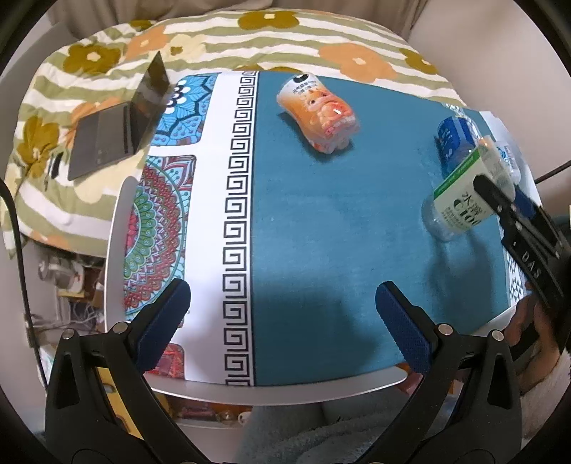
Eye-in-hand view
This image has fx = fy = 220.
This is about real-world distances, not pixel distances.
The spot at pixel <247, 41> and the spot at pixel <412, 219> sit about 80 cm from each other.
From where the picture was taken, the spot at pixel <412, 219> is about 22 cm away.
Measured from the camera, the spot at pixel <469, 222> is 16 cm away.
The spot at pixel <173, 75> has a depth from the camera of 53 cm.
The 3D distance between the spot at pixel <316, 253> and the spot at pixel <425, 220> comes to 14 cm.
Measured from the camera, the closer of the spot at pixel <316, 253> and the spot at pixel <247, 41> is the spot at pixel <316, 253>.
